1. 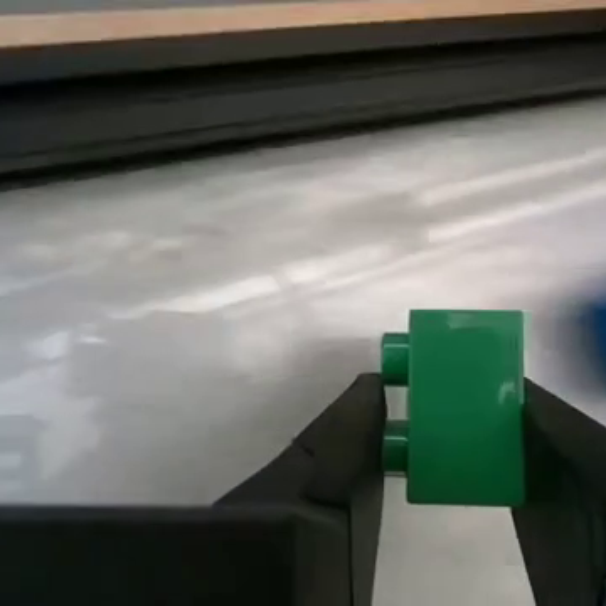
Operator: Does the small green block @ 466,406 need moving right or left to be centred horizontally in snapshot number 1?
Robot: left
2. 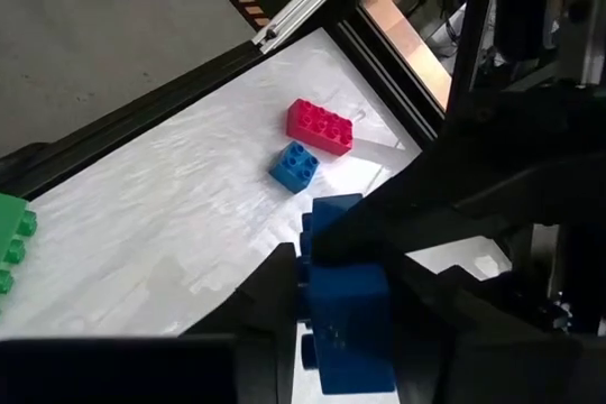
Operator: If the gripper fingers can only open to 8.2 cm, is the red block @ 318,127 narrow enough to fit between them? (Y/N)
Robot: Y
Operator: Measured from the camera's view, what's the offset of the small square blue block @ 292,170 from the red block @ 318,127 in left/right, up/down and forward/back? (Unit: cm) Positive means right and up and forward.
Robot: (-2.4, -4.1, -2.6)
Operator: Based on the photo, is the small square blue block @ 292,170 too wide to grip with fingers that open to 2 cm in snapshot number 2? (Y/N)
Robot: Y
